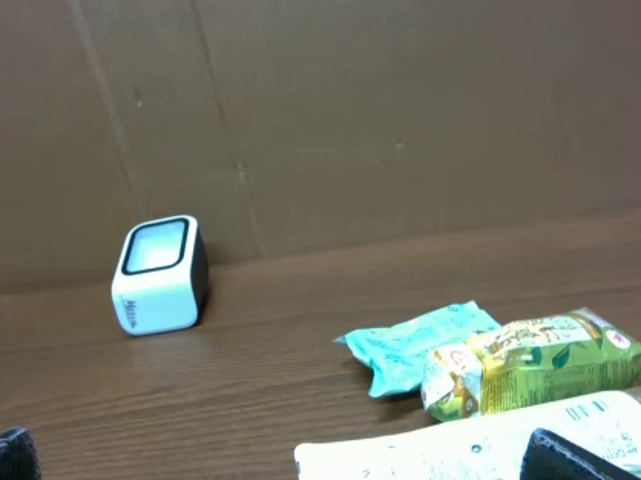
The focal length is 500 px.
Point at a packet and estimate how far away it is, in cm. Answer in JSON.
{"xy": [539, 361], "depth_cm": 30.2}
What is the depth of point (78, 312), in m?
0.638
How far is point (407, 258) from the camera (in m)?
0.565
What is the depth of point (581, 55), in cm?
49.8
